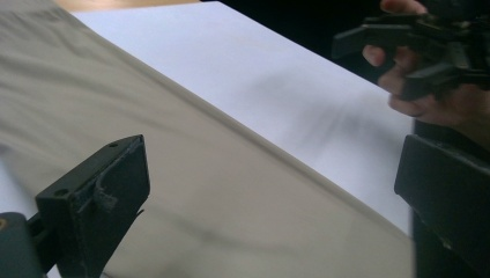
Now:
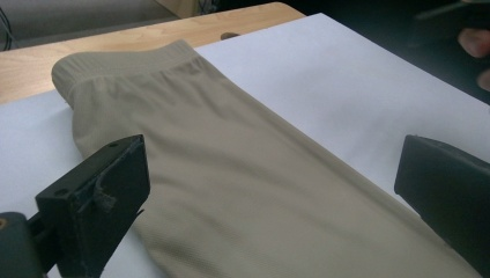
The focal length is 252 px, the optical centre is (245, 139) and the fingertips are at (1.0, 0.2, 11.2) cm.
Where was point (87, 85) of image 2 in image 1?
out of view
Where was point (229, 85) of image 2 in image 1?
[93, 35]
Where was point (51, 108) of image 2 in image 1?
out of view
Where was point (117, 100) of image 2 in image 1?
out of view
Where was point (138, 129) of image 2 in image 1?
out of view
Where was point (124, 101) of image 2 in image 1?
out of view
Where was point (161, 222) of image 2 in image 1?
out of view
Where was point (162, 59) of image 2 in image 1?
[16, 4]
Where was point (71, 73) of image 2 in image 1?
out of view
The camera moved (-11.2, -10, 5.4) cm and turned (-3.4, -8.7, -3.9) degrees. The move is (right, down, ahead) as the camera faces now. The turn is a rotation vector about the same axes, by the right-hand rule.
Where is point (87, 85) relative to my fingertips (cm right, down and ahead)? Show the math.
Same point in image 1: out of view, so can't triangulate
Depth by eye ~ 17.2 cm
Right of the camera = (x - centre x) * depth / focal length = (87 - 245) * 17.2 / 252 = -10.8 cm
Down from the camera = (y - centre y) * depth / focal length = (85 - 139) * 17.2 / 252 = -3.7 cm
From the fingertips = (right, down, depth) - fingertips = (-10.8, -3.7, 17.2) - (1.0, 0.2, 11.2) = (-11.8, -3.9, 6.0) cm
Would the fingertips close on that exact spot? no
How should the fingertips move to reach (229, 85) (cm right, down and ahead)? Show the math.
Same point in image 1: (93, 35)
Lens distortion: small
Without the rotation = (93, 35) rotated by (3.4, 8.7, 3.9) degrees = (145, 17)
Disparity in x = 145 - 229 = -84 px
Pixels from centre = 145 - 245 = -100 px
Depth = (focal length * move right - pixels from centre * move ahead) / disparity = (252 * (-11.2) - (-100) * 5.4) / (-84) = (-2822.4 - (-540)) / (-84) = -2282.4 / (-84) = 27.2 cm
Right of the camera = (x - centre x) * depth / focal length = (229 - 245) * 27.2 / 252 = -1.7 cm
Down from the camera = (y - centre y) * depth / focal length = (85 - 139) * 27.2 / 252 = -5.8 cm
From the fingertips = (right, down, depth) - fingertips = (-1.7, -5.8, 27.2) - (1.0, 0.2, 11.2) = (-2.7, -6.0, 16.0) cm
Would the fingertips close on that exact spot? no
